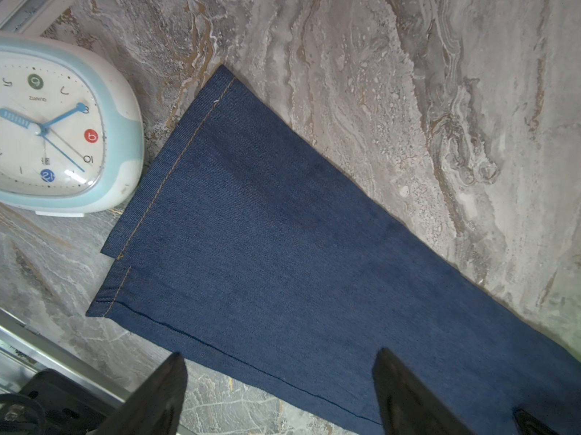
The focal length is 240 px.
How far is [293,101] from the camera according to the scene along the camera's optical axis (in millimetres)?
204

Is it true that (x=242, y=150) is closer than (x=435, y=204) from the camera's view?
Yes

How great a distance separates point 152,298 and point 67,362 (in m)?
0.095

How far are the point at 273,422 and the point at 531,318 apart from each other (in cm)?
36.2

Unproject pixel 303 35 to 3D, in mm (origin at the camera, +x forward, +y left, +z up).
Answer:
(195, -9, 133)

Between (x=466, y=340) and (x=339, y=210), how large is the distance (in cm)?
24.7

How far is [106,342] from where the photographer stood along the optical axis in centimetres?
21.1

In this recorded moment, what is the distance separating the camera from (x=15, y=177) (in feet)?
0.482

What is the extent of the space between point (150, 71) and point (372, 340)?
0.322 metres

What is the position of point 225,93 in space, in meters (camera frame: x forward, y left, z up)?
(0.190, 0.051, 0.090)

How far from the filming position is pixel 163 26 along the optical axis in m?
0.172

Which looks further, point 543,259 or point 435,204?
point 543,259

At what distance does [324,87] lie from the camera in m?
0.208

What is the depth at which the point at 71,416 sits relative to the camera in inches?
8.70

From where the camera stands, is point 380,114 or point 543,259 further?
point 543,259

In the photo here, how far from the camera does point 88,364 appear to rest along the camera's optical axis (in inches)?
8.46

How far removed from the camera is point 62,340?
0.661 ft

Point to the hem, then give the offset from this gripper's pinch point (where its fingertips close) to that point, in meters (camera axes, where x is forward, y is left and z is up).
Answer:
[161,179], offset (0.100, 0.099, 0.082)

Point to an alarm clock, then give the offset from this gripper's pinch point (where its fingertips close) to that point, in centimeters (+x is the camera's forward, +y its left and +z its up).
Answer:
(36, 120), offset (5.1, 15.0, 10.9)
